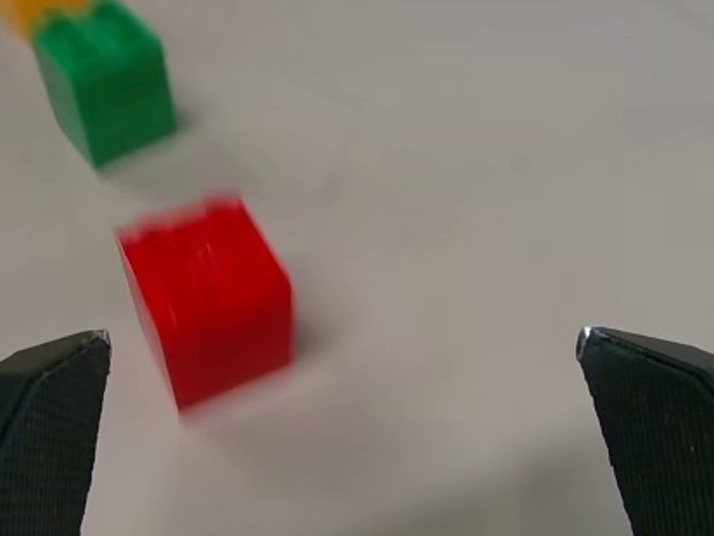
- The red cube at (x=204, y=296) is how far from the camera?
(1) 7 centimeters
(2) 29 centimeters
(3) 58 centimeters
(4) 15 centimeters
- 4
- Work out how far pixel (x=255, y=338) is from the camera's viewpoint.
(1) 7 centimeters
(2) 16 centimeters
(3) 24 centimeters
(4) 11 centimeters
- 2
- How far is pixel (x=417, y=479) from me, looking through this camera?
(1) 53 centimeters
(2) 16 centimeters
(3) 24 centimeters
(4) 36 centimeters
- 2
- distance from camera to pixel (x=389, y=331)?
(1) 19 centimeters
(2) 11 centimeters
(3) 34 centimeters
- 1
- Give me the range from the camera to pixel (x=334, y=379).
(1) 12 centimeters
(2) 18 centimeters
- 2
